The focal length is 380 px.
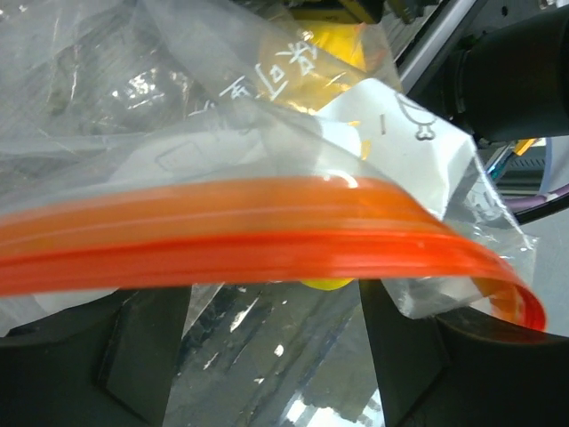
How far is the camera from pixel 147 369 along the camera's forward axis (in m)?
0.10

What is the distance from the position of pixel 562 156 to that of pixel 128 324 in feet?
1.09

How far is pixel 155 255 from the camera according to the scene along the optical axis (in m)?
0.07

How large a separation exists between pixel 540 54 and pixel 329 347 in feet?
0.57

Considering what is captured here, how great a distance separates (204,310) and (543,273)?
27.0cm

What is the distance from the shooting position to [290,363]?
0.636 feet

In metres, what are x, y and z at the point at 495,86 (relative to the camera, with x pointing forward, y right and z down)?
(0.197, 0.108, -0.065)

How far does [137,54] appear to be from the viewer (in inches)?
5.96

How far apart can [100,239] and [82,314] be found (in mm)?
26

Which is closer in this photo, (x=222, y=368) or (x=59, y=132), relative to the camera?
(x=59, y=132)

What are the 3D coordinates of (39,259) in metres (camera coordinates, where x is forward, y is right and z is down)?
(0.070, -0.045, 0.008)

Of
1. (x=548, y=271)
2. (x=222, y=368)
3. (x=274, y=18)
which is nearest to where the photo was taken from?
(x=274, y=18)

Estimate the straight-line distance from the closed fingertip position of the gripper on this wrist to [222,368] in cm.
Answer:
6.5

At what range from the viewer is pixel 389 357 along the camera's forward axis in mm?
112

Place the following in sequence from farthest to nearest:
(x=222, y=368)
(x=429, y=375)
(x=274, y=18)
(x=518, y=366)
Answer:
(x=222, y=368) > (x=274, y=18) > (x=429, y=375) > (x=518, y=366)

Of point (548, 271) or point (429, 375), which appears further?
point (548, 271)

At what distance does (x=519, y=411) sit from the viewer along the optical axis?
0.186 ft

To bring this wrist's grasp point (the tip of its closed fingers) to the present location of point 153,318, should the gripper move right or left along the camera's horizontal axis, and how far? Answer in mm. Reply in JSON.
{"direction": "left", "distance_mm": 32}

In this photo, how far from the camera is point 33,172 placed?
13.7 centimetres

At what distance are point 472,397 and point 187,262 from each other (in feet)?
0.18

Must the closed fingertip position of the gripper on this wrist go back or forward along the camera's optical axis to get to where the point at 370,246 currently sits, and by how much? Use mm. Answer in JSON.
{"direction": "back", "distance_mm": 81}

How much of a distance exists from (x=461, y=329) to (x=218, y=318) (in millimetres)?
122

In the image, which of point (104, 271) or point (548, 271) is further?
point (548, 271)

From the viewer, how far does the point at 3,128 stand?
13.3cm

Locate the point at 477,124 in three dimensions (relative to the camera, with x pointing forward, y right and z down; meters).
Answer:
(0.215, 0.108, -0.050)

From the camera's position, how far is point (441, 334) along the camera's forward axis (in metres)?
0.08

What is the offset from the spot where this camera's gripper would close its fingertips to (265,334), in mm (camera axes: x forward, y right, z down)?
(37, -5, 40)
